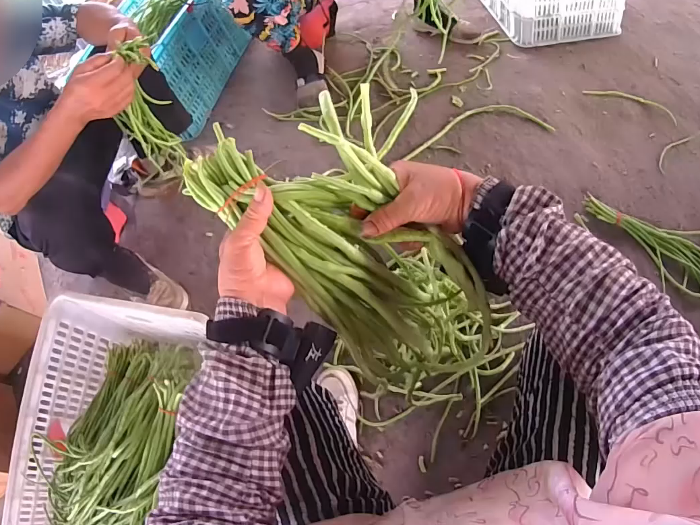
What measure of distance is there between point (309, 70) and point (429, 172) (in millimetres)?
856

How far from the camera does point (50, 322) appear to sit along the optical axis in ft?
2.017

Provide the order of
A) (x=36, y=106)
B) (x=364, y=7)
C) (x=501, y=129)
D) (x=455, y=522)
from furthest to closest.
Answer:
(x=364, y=7)
(x=501, y=129)
(x=36, y=106)
(x=455, y=522)

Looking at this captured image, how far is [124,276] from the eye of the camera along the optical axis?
2.536 ft

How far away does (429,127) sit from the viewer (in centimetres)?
95.1

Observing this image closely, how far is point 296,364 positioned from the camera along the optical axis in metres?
0.360

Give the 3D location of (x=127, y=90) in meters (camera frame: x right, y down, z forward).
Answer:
(-0.322, -0.251, 0.504)

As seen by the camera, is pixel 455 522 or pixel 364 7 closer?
pixel 455 522

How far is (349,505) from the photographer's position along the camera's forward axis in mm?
371

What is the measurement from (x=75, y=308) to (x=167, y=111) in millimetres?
476

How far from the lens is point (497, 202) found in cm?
33.3

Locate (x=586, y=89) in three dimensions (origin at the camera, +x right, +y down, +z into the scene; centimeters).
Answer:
(63.2, -43.0, 88.2)

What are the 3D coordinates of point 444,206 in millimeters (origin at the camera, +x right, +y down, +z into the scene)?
(82, -48, 350)

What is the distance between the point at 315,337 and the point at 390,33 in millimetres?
1069

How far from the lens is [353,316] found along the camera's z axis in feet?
1.287

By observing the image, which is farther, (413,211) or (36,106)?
(36,106)

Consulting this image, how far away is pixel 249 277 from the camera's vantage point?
0.338m

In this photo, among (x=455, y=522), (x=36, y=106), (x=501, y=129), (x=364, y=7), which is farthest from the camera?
(x=364, y=7)

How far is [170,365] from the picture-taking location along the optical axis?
0.617m

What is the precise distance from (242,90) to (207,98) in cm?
11.5

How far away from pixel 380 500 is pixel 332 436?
109 millimetres

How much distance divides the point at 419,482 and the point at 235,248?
564 mm

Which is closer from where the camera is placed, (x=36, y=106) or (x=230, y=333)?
(x=230, y=333)
